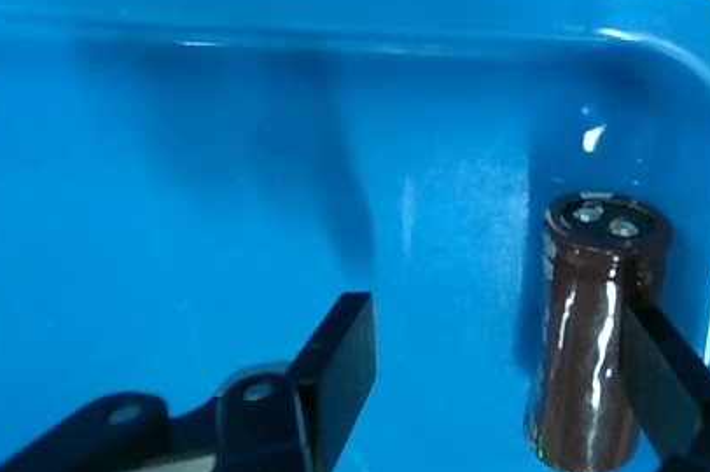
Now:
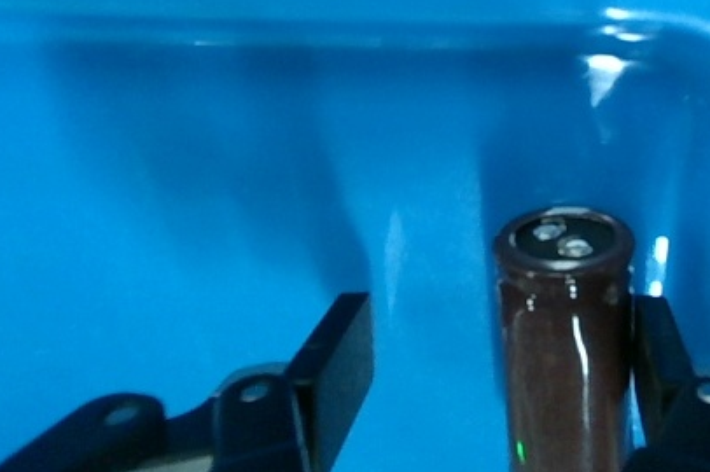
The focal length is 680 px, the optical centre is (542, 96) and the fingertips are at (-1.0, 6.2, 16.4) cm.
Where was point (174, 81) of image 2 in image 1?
[194, 80]
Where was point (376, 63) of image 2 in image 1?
[385, 67]
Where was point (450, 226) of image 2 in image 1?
[452, 214]
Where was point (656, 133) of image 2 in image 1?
[627, 139]
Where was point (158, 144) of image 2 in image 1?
[179, 137]
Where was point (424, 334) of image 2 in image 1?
[430, 313]
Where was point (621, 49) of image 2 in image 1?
[596, 63]
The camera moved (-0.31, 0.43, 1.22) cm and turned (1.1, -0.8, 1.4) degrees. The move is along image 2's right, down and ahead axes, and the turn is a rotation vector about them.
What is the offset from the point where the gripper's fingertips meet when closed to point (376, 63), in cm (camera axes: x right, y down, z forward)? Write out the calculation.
Same point in image 1: (385, 67)
Lens distortion: small
Corrected for the turn = (385, 67) rotated by (-1.1, 0.8, -1.4) degrees = (395, 84)
Disparity in y = 84 − 63 = 21 px
Pixels from centre = 84 − 96 = -12 px
Depth = (focal length × move down − pixels from centre × move ahead) / disparity = (680 × 0.43 − (-12) × 1.22) / 21 = (292.4 − (-14.64)) / 21 = 307.04 / 21 = 14.6 cm
Right of the camera = (x − centre x) × depth / focal length = (376 − 542) × 14.6 / 680 = -3.6 cm
Down from the camera = (y − centre y) × depth / focal length = (63 − 96) × 14.6 / 680 = -0.7 cm
Offset = (right, down, depth) − fingertips = (-3.6, -0.7, 14.6) − (-1.0, 6.2, 16.4) = (-2.6, -6.9, -1.8) cm
Would closing now pinch that exact spot? no
